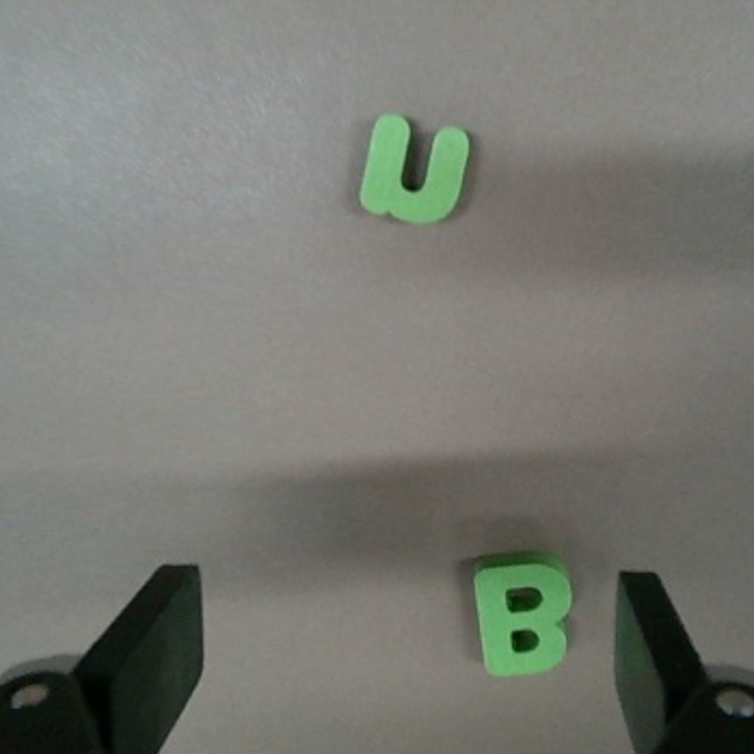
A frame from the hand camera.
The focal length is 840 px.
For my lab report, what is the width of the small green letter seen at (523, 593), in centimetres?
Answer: 2.4 cm
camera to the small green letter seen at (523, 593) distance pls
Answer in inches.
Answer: 8.8 in
